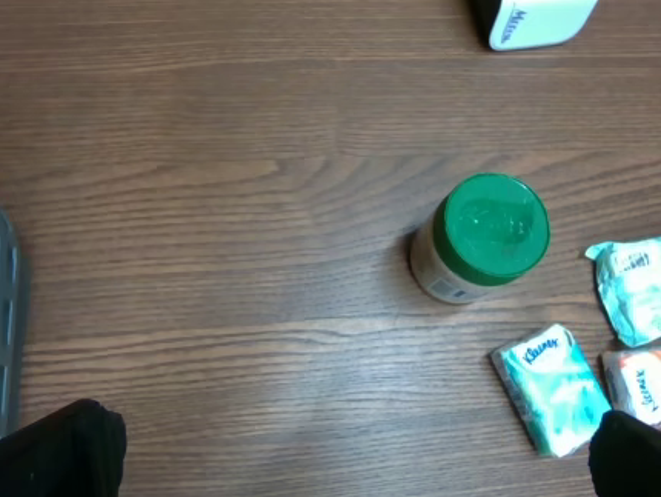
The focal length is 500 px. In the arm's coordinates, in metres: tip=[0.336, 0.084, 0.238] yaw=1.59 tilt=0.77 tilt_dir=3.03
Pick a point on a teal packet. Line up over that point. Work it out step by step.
Teal packet: at (554, 388)
Where the gripper would land: (304, 416)
Offset right in the image ≈ 0.160 m
Offset up in the image ≈ 0.020 m
Image right, in the arm's axes = (cos(yaw), sin(yaw)) = (cos(1.59), sin(1.59)) = (-0.019, 1.000)
Image up, in the arm's axes = (-sin(yaw), cos(yaw)) = (-1.000, -0.019)
Move = offset right × image right + offset up × image up = 0.160 × (-0.019, 1.000) + 0.020 × (-1.000, -0.019) = (-0.023, 0.160) m
New position = tip + move = (0.336, 0.084) + (-0.023, 0.160) = (0.313, 0.244) m
Distance to move = √((-0.023)² + 0.160²) = 0.162 m
Lined up already (within 0.02 m)? 0.162 ≥ 0.02, so no
